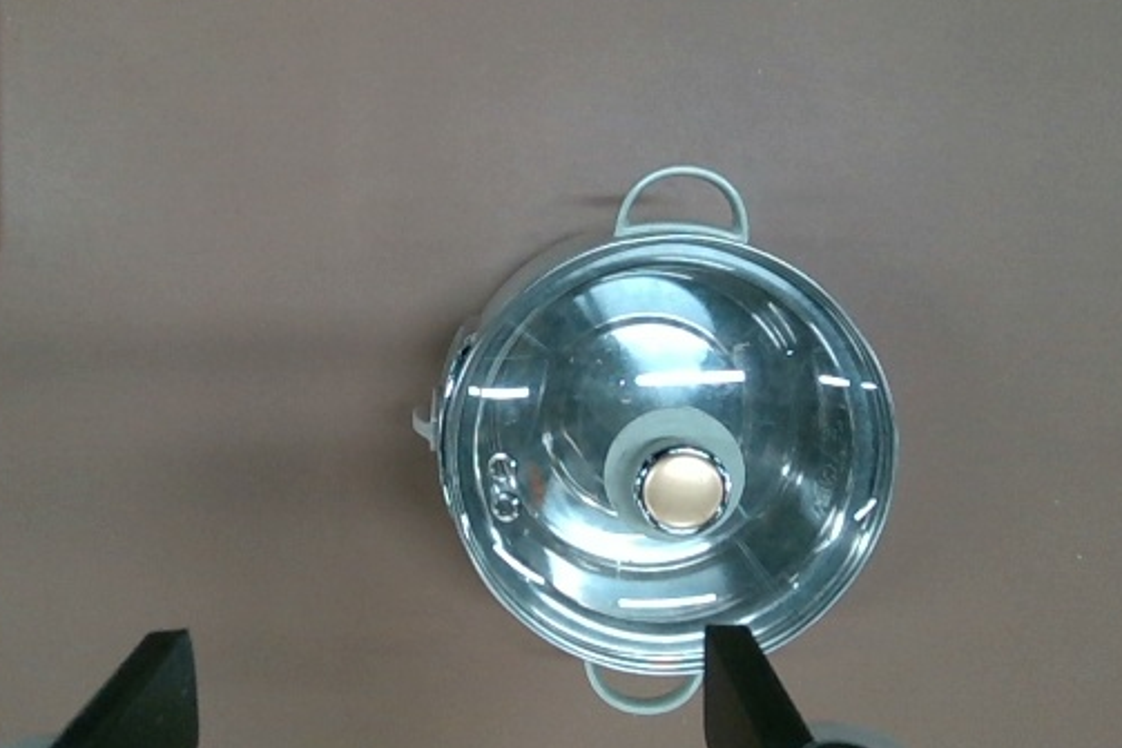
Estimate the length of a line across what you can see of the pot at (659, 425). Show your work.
Actual size ≈ 24.0 cm
Edge pixels: (496, 597), (832, 300)
Size in the image = √((832 − 496)² + (597 − 300)²) = 448 px
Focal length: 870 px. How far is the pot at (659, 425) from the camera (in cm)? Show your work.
Distance = focal length × actual size ÷ size in the image = 870 × 24.0 ÷ 448 = 46.6 cm
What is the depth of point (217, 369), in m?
0.604
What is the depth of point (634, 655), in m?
0.478
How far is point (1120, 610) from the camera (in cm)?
59.8
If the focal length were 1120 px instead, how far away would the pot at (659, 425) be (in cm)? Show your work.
Distance = focal length × actual size ÷ size in the image = 1120 × 24.0 ÷ 448 = 60.0 cm
